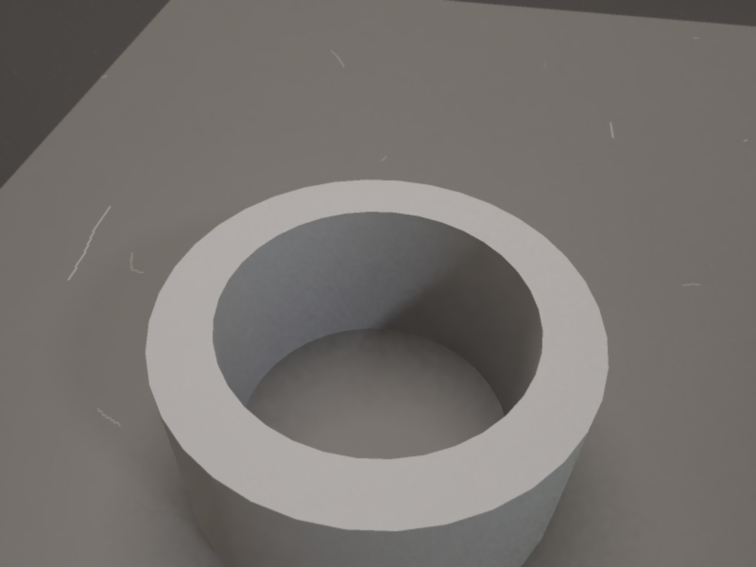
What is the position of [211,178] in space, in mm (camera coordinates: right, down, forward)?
(-67, -42, 275)

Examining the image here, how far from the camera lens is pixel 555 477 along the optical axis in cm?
13.6

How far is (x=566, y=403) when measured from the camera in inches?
5.62

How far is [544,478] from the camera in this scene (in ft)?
0.429

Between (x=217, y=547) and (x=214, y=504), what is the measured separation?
0.095 feet

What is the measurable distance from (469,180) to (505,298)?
107mm

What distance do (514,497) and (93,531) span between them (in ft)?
0.354

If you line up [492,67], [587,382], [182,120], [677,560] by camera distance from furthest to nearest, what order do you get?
[492,67], [182,120], [677,560], [587,382]

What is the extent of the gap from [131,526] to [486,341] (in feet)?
0.349

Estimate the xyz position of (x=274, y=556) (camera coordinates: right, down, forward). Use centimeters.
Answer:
(-2.1, 5.6, 14.0)

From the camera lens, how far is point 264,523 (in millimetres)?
130

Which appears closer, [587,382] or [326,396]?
[587,382]

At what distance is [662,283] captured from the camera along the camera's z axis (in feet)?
0.781

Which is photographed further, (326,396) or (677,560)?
(326,396)

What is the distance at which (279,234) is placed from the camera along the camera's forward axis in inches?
7.04

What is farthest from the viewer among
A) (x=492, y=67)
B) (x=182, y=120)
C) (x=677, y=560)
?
(x=492, y=67)

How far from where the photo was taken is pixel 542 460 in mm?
133

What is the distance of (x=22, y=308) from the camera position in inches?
8.77

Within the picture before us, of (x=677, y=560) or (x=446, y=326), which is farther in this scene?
(x=446, y=326)

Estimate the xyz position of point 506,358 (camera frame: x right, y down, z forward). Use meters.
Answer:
(0.035, 0.021, 0.189)

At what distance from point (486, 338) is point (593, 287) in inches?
2.34

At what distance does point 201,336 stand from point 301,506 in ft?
0.156

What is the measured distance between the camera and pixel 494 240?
0.587ft
